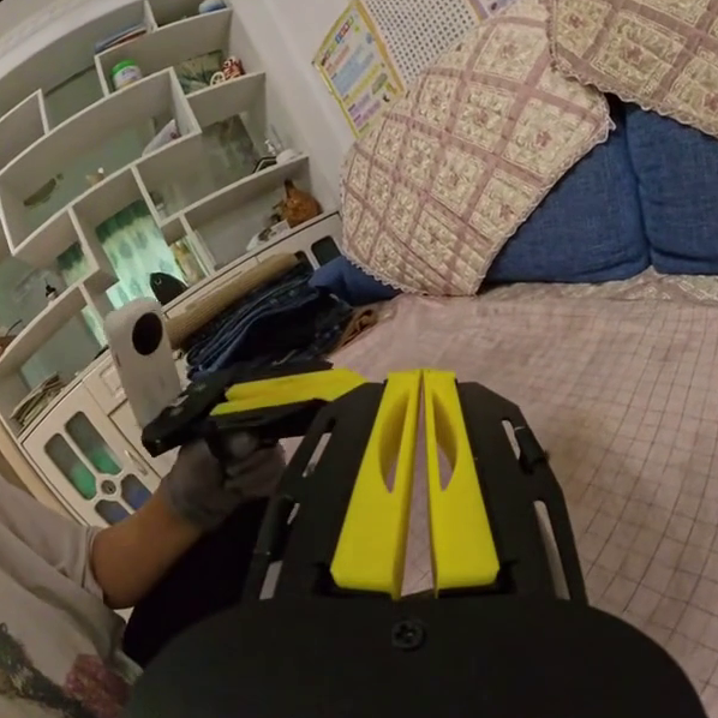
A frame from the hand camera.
<question>Say which is more distant from the camera: the surface at (237, 557) or the surface at (563, 129).</question>
<answer>surface at (563, 129)</answer>
<question>How far back from the lens is the surface at (528, 530) in mm? Digits only.</question>
<answer>59</answer>
<question>Please tell me the depth of the surface at (502, 312) as seen from the camera. (in mm) Digits only.</question>
<answer>639</answer>
<question>Let me know the depth of the surface at (458, 563). (in mm) Digits only.</question>
<answer>57</answer>
<question>In this picture, how far from the camera is the surface at (325, 193) in mm? Digits only.</question>
<answer>1991</answer>
<question>please estimate depth for the surface at (270, 118)
(in mm) Digits only.</question>
<answer>1958</answer>
<question>How far is the surface at (458, 563) to the surface at (563, 129) in mm? Digits only.</question>
<answer>755</answer>
<question>Please give distance of the surface at (528, 530) from the surface at (502, 312). (in mm) Digits only.</question>
<answer>647</answer>
